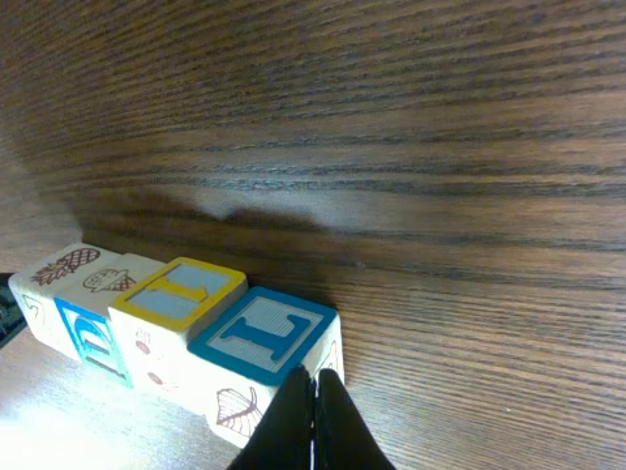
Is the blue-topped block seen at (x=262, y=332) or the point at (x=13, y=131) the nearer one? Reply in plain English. The blue-topped block seen at (x=262, y=332) sits closer.
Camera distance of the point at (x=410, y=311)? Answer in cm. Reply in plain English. It's about 10 cm away.
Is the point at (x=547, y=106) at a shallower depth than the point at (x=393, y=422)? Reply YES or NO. YES
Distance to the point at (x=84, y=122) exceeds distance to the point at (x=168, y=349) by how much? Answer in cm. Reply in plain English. by 3 cm
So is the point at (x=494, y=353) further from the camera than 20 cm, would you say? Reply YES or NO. NO
